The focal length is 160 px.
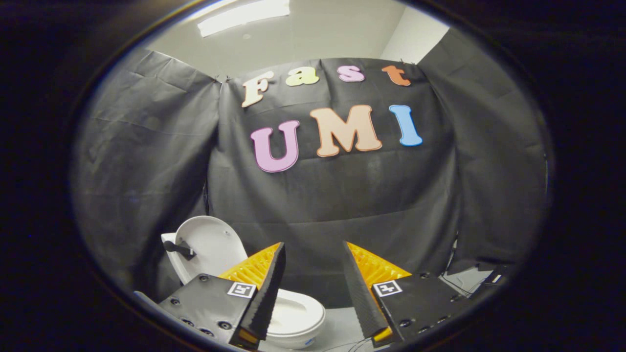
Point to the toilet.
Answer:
[293, 318]

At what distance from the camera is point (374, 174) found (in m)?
0.73

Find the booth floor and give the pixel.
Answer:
[337, 327]

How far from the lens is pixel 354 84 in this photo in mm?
776

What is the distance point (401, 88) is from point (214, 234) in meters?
1.37

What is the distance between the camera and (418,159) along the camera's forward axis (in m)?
0.72

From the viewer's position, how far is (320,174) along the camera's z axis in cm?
76.5

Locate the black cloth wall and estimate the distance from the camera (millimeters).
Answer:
(342, 205), 749 millimeters

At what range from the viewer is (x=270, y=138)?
81.1 centimetres

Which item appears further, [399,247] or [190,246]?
[399,247]

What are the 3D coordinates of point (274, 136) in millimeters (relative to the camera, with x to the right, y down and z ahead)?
(-227, -285, 806)

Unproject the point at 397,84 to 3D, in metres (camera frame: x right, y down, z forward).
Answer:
(0.531, -0.735, 0.758)

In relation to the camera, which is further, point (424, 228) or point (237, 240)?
point (424, 228)

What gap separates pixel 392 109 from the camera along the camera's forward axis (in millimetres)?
743

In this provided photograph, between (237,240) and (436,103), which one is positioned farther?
(436,103)

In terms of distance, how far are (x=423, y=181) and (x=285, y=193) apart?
0.73 metres

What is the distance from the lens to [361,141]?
73.7 centimetres

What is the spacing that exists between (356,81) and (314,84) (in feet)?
0.87

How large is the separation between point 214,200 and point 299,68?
3.686 ft

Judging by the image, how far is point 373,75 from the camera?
77.8cm
